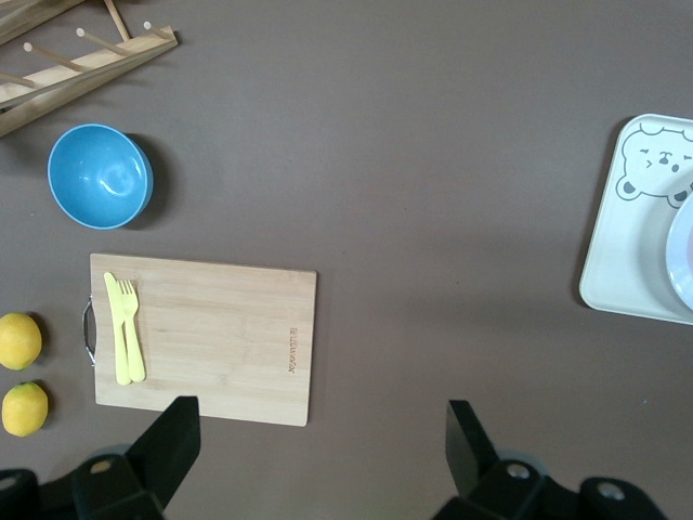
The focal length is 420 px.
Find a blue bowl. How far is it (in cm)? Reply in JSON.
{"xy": [100, 172], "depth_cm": 57.4}
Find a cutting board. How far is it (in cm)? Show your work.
Pixel: (224, 329)
Edge pixels: (97, 331), (310, 348)
Size in the image = √((310 − 97)² + (348 − 331)²) = 214 px
Physical size ≈ 32.2 cm
Distance from the camera = focal length × physical size ÷ size in the image = 420 × 32.2 ÷ 214 = 63.2 cm
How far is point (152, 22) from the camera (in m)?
0.553
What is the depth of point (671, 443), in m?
0.621
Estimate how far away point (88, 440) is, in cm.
66.8
